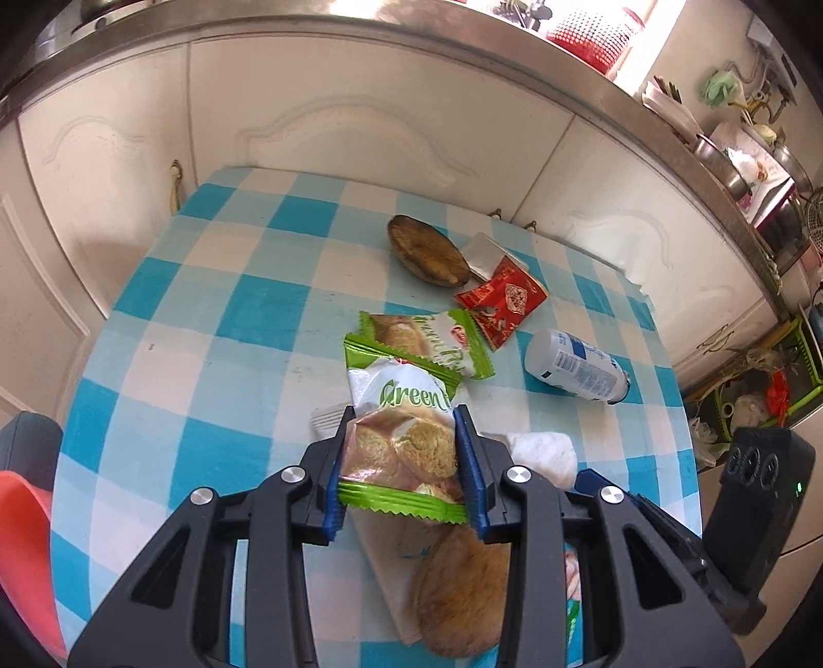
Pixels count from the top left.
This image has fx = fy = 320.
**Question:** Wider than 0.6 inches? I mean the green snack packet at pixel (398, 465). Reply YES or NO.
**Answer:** YES.

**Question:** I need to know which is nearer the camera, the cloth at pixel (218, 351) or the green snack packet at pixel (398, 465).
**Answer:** green snack packet

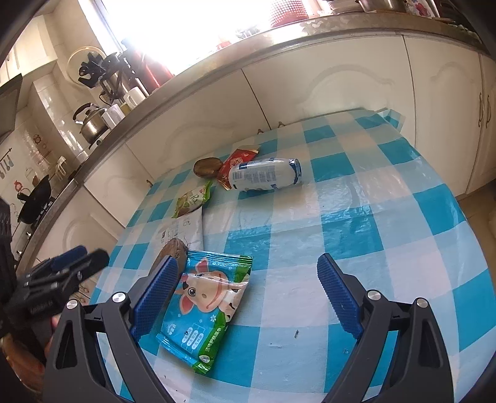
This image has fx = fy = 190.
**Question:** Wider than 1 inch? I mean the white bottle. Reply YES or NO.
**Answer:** YES.

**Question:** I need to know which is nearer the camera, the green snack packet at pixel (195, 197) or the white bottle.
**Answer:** white bottle

